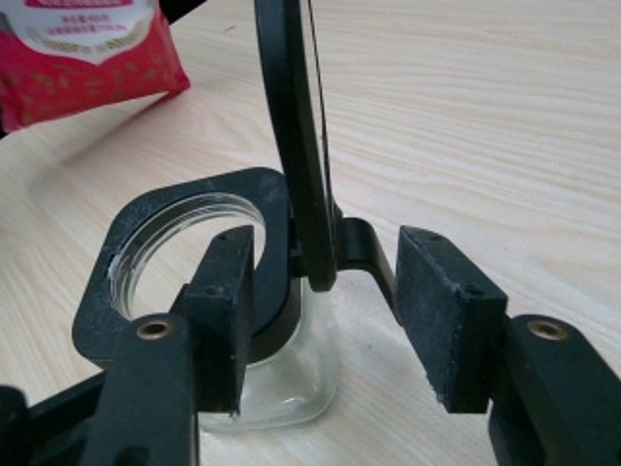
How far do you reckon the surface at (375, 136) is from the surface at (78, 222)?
22.6 cm

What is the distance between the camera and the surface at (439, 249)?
9.0 cm

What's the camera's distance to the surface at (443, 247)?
9.1 cm

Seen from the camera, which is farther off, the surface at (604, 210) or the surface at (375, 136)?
the surface at (375, 136)

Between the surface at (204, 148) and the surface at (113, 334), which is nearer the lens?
the surface at (113, 334)

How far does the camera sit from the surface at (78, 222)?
30.9 cm

